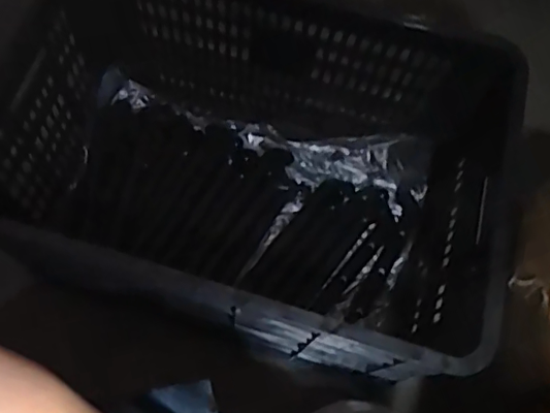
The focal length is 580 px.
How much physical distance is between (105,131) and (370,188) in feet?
1.306

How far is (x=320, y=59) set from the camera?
0.727 m

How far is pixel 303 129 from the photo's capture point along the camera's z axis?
2.972 feet

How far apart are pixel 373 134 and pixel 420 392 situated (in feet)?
1.143

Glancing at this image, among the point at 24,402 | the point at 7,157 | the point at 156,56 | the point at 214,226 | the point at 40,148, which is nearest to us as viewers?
the point at 24,402

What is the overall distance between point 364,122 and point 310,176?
0.115m

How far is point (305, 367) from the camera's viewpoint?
79.1 centimetres

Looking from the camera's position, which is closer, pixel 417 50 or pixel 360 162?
pixel 417 50

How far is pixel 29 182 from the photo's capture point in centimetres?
70.4

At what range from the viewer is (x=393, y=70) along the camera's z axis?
0.697 m

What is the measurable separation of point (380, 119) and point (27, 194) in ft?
1.658

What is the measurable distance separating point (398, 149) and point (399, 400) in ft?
1.101

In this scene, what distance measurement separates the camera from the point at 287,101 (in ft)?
2.813

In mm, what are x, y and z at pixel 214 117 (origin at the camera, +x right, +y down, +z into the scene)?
(-97, -142, 905)

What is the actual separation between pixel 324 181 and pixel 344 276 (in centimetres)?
14.9

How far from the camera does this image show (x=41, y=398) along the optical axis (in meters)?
0.281

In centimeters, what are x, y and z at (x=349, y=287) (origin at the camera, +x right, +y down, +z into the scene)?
(10.1, 11.0, 81.5)

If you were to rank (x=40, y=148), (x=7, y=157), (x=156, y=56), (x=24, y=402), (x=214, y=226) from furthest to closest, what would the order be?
1. (x=156, y=56)
2. (x=214, y=226)
3. (x=40, y=148)
4. (x=7, y=157)
5. (x=24, y=402)

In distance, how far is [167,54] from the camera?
851mm

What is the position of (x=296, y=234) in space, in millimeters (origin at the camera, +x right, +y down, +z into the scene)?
(30, 39, 831)

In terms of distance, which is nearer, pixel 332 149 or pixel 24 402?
pixel 24 402

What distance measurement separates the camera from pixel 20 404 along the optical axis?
273 mm

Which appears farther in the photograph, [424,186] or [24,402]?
[424,186]
